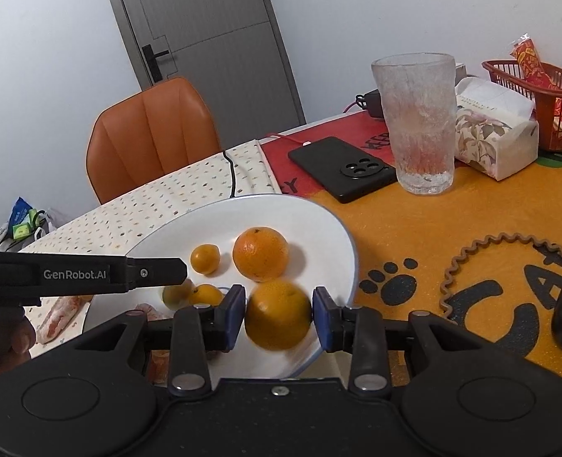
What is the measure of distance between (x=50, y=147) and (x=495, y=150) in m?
2.180

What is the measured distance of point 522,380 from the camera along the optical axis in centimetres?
4.6

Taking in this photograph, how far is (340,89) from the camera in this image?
1.222 m

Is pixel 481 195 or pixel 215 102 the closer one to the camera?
pixel 481 195

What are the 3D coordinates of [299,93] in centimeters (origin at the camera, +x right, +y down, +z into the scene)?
(11.5, -84.2, 181.9)

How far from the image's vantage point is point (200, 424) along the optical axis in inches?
1.81

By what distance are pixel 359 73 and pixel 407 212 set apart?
933 millimetres

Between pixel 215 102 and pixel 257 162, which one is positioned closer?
pixel 257 162

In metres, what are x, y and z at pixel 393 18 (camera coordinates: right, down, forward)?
(0.309, -0.570, 0.668)

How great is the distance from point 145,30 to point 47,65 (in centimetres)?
67.5

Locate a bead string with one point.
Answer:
[513,273]

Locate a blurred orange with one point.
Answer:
[278,315]

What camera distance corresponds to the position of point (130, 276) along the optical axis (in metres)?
0.135

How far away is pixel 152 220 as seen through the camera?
0.397 meters

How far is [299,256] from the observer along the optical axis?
0.231m

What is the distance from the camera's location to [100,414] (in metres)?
0.042

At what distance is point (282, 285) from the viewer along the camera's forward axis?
0.133 m

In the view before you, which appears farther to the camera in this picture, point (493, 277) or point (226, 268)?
point (226, 268)

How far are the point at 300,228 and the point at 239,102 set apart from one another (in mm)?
1743
